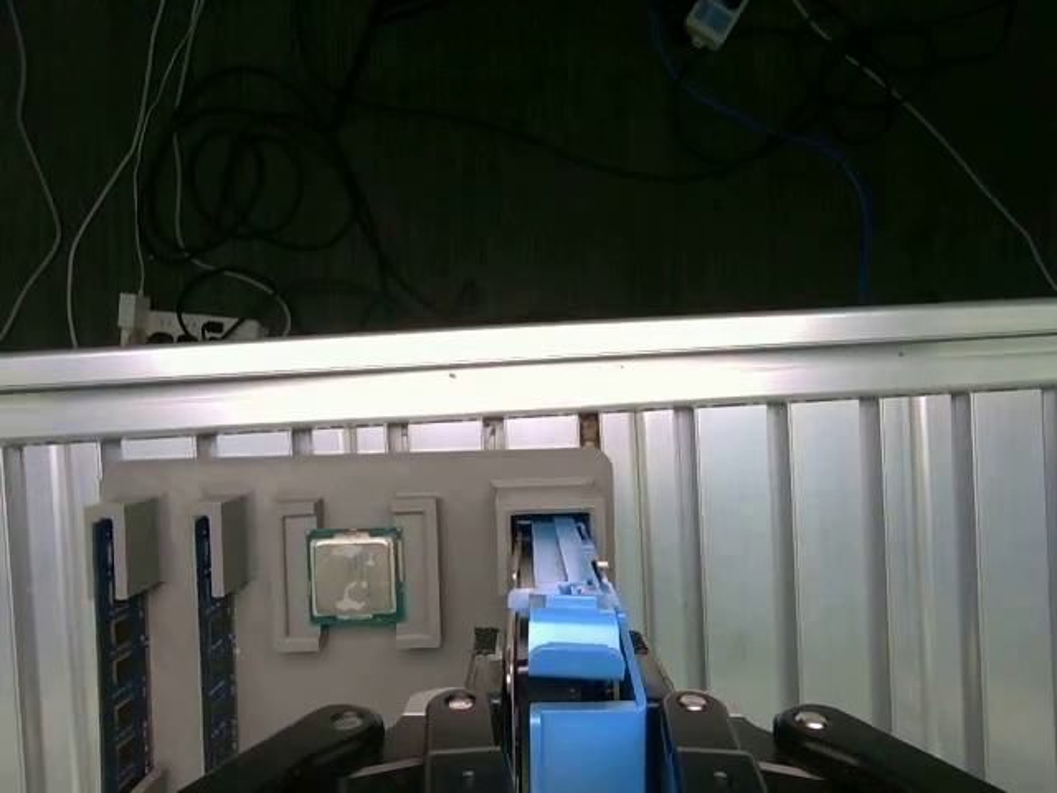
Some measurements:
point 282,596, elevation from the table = 1.6 centimetres
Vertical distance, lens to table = 27.4 centimetres
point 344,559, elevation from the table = 2.0 centimetres
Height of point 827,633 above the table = 0.0 centimetres
